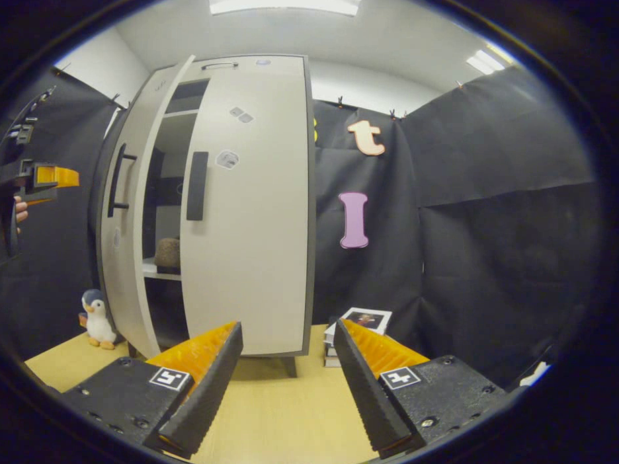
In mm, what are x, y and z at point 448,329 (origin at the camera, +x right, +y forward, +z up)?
(745, 804, -550)

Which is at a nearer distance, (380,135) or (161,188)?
(161,188)

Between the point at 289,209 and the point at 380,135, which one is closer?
the point at 289,209

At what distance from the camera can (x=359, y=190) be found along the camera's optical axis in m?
1.009

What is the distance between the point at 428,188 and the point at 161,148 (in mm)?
1228

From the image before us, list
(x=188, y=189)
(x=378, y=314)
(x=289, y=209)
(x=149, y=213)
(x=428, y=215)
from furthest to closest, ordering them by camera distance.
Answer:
(x=428, y=215), (x=378, y=314), (x=149, y=213), (x=289, y=209), (x=188, y=189)

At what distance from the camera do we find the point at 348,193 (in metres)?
0.996

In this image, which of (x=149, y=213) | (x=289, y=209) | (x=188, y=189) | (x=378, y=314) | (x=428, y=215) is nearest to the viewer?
(x=188, y=189)

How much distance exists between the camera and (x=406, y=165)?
3.456 ft

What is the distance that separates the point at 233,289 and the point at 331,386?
360 millimetres

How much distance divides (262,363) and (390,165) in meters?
1.158

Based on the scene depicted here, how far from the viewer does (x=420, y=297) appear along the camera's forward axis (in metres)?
1.007

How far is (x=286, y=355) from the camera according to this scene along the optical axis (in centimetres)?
38.6

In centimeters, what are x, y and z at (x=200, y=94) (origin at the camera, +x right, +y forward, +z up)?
(-33.4, 48.2, 52.1)

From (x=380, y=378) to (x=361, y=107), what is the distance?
4.792 feet

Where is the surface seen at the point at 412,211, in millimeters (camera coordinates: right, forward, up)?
(557, 1032, 128)

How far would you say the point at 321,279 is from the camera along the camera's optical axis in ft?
3.169

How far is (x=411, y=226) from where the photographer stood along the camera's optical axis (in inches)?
40.39

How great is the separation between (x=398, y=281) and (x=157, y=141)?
1.267m

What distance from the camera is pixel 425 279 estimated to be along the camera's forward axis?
0.992 meters

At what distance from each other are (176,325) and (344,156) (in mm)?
1068

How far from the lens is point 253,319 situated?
0.376 metres
